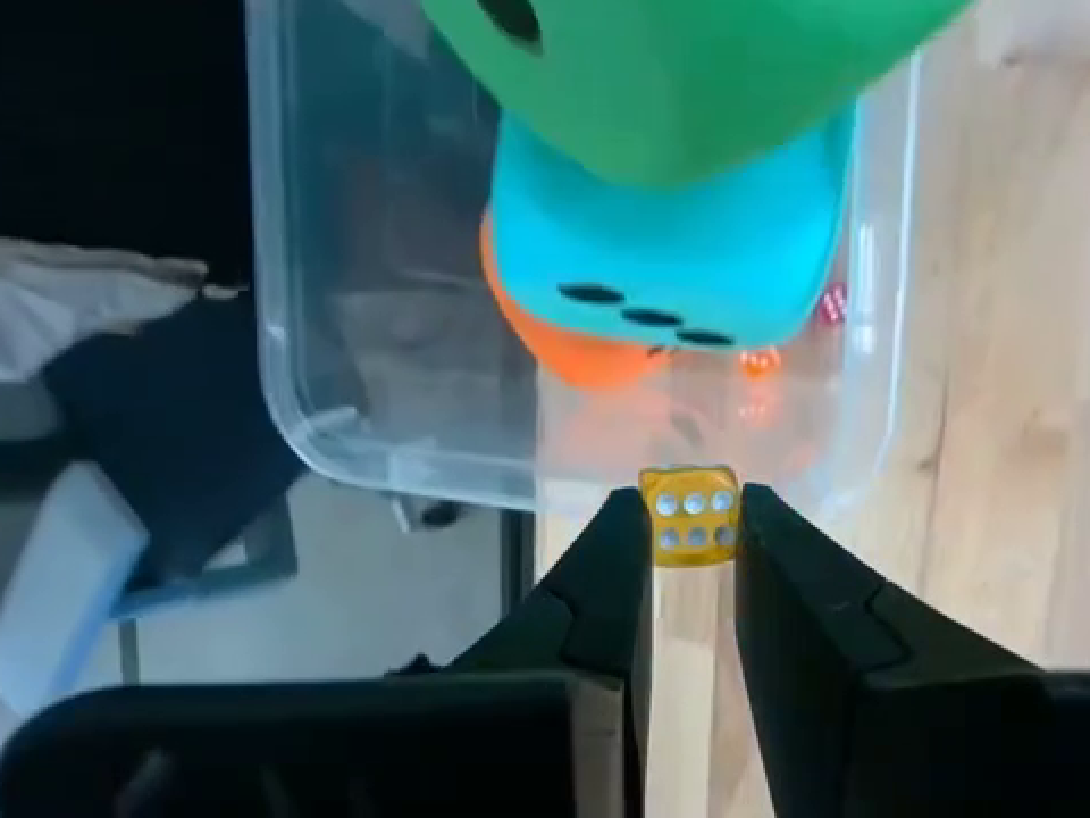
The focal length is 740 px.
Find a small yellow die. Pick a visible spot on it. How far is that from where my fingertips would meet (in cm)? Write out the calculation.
Where the fingertips would meet: pixel (704, 531), depth ≈ 10.9 cm
Small yellow die: pixel (686, 516), depth ≈ 10.4 cm
Forward = object depth − fingertip depth = 10.4 − 10.9 = -0.5 cm
Right of the fingertips ≈ -0.3 cm
Down from the fingertips ≈ -0.3 cm
Total distance = √(forward² + right² + down²) = √((-0.5)² + (-0.3)² + (-0.3)²) = 0.7 cm
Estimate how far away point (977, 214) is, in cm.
28.2
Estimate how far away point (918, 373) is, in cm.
29.7
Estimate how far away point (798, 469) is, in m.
0.321
